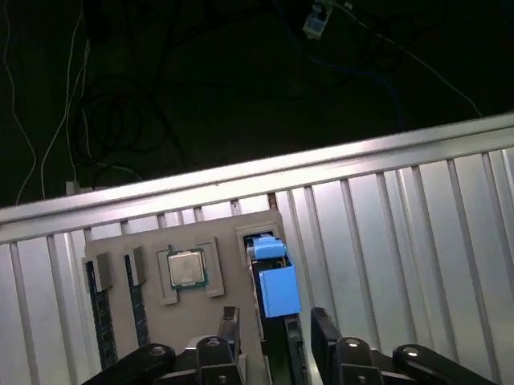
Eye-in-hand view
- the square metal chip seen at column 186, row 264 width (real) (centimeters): 3.4
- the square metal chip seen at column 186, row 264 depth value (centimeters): 31.7
